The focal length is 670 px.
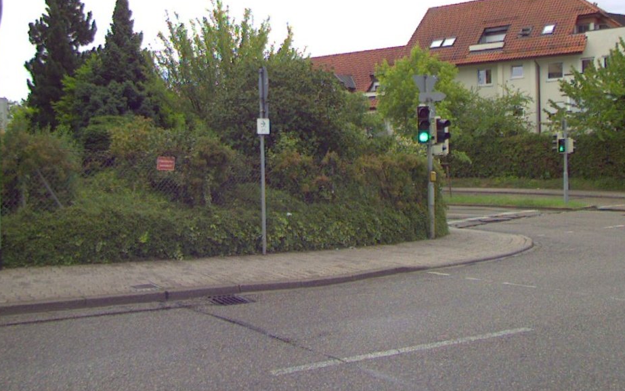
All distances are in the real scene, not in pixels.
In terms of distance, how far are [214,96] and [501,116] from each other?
3364cm

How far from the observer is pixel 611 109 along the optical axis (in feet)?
126

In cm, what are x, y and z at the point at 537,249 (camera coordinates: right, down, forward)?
(432, 99, 1347)

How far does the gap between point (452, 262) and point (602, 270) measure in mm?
2228

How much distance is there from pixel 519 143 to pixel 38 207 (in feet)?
123

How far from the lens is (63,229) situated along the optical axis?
30.5ft

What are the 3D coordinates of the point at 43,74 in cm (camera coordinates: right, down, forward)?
(-915, -392, 2175)

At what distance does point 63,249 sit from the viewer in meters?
9.29

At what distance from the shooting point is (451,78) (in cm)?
4867

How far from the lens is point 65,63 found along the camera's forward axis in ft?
73.1

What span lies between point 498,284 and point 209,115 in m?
7.19

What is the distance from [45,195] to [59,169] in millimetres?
493

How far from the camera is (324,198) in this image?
13238mm

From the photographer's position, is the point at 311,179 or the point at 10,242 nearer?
the point at 10,242

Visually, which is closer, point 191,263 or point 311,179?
point 191,263

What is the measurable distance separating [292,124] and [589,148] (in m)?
30.3

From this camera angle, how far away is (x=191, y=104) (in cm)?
1755

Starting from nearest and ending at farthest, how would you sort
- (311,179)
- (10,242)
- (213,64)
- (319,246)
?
(10,242), (319,246), (311,179), (213,64)

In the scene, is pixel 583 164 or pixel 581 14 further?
pixel 581 14

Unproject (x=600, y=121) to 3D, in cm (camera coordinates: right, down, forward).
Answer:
(1680, -421, 4087)

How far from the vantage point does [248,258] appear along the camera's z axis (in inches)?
414

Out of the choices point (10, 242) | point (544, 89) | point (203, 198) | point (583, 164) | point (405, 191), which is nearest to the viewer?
point (10, 242)

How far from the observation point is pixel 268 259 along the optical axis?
34.0 ft
